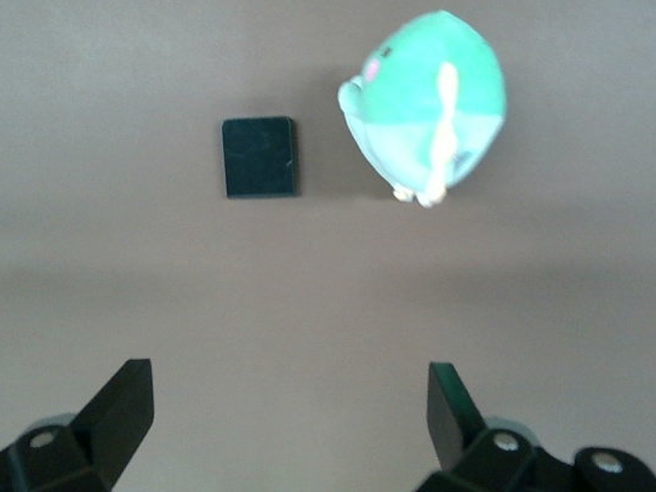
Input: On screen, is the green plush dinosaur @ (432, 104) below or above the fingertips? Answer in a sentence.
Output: The green plush dinosaur @ (432, 104) appears above the fingertips in the image.
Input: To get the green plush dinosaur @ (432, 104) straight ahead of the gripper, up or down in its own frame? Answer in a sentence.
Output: For pointing at the green plush dinosaur @ (432, 104), the required vertical shift in gripper coordinates is up.
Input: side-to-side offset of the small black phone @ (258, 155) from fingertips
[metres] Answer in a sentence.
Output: Compared with the fingertips, the small black phone @ (258, 155) sits off to the side by 0.054 metres to the left.
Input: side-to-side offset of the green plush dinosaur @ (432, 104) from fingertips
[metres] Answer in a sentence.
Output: Compared with the fingertips, the green plush dinosaur @ (432, 104) sits off to the side by 0.083 metres to the right.
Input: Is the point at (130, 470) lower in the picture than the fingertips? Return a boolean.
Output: True.
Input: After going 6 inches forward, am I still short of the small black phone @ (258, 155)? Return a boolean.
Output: true
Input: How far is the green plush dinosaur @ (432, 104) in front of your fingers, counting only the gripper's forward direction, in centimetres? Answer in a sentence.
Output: Along where the gripper points, the separation between its tips and the green plush dinosaur @ (432, 104) is 15.9 centimetres.
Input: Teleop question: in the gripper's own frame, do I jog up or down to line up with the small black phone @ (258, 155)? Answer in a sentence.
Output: For pointing at the small black phone @ (258, 155), the required vertical shift in the tool frame is up.
